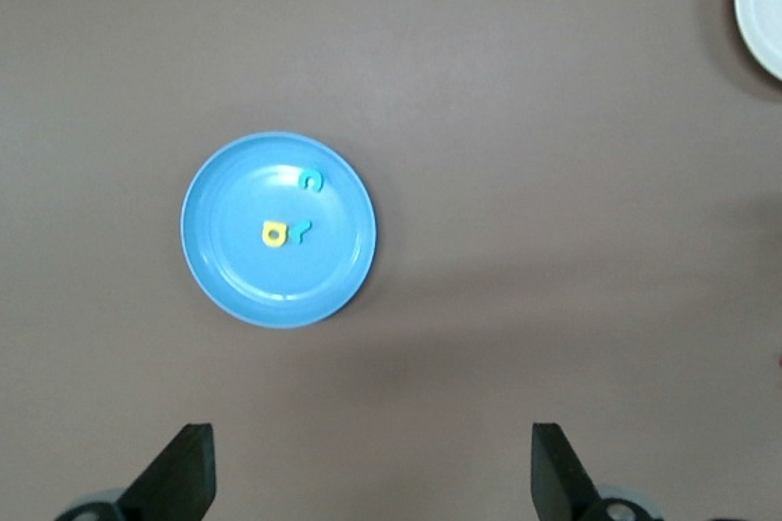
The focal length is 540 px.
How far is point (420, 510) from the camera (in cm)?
60.0
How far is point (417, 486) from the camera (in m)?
0.597
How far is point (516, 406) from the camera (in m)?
0.581
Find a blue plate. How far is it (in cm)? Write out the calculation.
Location: (279, 221)
Endpoints: (208, 160), (348, 300)
Size in the image = sqrt((348 - 208)**2 + (300 - 160)**2) = 198 px
Actual size ~ 19.8 cm
Depth = focal length * actual size / size in the image = 540 * 19.8 / 198 = 54.0 cm
